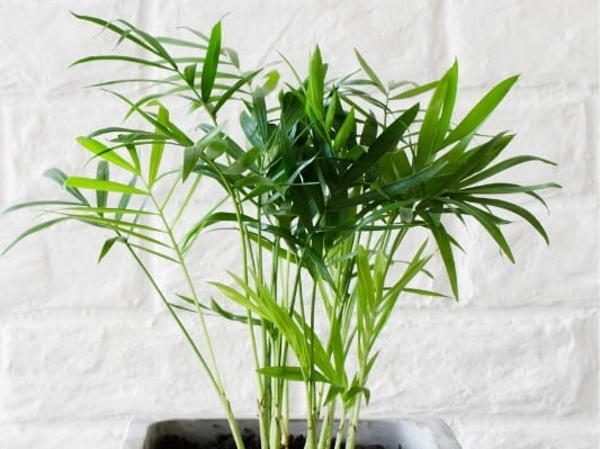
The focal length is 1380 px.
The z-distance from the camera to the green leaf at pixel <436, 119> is 82 cm.
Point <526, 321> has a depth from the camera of 107 cm.
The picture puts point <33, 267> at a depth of 109 cm.
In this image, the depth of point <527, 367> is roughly 107 cm.
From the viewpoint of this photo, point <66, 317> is 109 cm away.
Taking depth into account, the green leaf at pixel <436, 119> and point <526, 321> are 31 cm apart.
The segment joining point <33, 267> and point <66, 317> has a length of 5 cm.
